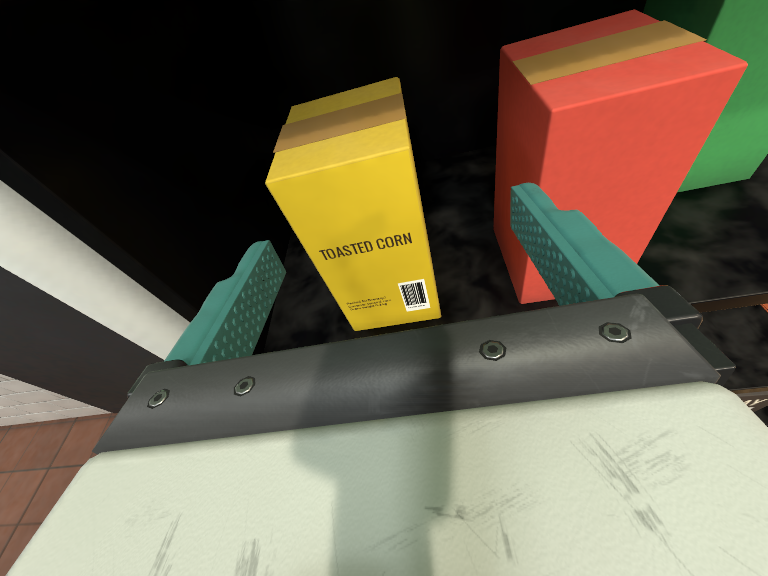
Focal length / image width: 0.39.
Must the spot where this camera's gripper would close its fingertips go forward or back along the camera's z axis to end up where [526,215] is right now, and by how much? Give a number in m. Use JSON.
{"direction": "back", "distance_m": 0.029}

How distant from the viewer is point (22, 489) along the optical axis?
1.36 m

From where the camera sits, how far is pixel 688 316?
67mm

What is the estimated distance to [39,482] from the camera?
136.6 centimetres

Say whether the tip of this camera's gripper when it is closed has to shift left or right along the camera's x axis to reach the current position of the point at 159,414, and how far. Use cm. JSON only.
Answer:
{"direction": "left", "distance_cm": 4.8}

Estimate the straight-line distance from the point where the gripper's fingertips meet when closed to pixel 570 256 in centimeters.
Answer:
8.0

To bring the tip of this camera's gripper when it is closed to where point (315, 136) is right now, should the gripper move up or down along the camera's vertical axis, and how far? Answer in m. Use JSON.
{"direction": "up", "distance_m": 0.086}

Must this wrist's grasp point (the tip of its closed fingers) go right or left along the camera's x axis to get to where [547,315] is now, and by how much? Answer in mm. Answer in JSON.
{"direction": "right", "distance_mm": 30}

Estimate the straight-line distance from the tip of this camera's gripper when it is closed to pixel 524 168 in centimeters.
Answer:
16.0

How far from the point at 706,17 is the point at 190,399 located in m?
0.43

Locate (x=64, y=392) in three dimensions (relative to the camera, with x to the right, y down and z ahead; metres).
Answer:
(-1.283, 0.419, 1.286)

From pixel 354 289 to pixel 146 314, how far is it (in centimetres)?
19.7

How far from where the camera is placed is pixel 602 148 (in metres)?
0.20

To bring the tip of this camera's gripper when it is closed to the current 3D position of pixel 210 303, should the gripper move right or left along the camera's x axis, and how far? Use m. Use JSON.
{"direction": "left", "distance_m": 0.067}

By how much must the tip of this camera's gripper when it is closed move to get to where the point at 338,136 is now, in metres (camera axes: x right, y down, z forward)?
(-0.034, -0.082, 0.078)

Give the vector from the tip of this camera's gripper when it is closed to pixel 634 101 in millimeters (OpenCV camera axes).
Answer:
(141, -80, 31)

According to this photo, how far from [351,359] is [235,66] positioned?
0.51m

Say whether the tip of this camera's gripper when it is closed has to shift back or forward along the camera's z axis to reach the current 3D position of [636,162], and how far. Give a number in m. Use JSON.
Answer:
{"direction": "forward", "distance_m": 0.061}

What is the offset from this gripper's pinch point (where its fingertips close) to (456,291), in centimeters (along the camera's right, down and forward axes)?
(8.1, 3.0, 21.6)

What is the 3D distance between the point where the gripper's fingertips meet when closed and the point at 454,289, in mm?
234
